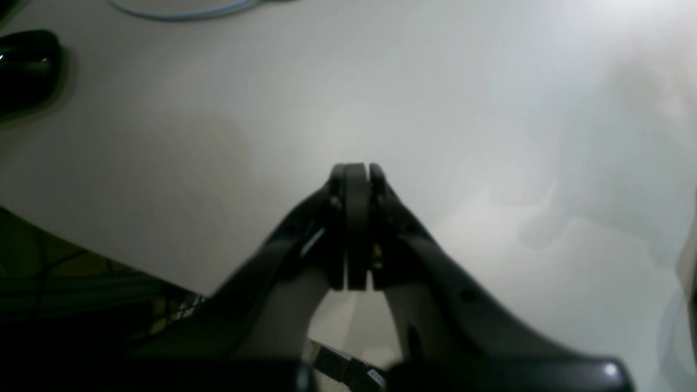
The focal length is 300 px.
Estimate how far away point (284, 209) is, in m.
0.205
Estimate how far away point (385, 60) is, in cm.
22.5
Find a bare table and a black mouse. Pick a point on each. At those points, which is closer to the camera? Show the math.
Bare table: pixel (435, 109), depth ≈ 21.2 cm
Black mouse: pixel (27, 71), depth ≈ 24.2 cm
Depths: 21.2 < 24.2
Closer to the camera: bare table
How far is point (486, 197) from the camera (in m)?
0.195
